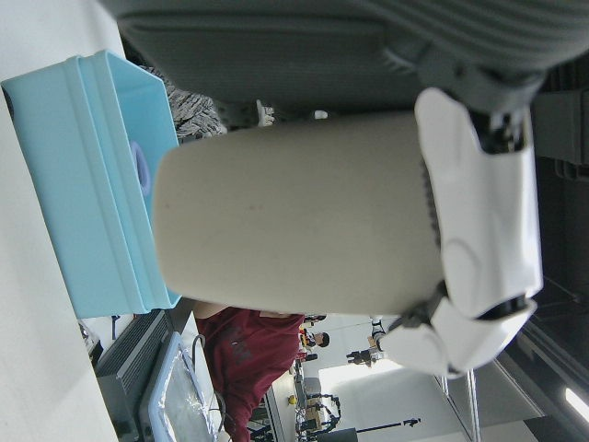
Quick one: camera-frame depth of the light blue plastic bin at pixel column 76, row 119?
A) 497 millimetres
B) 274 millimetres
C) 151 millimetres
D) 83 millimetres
A
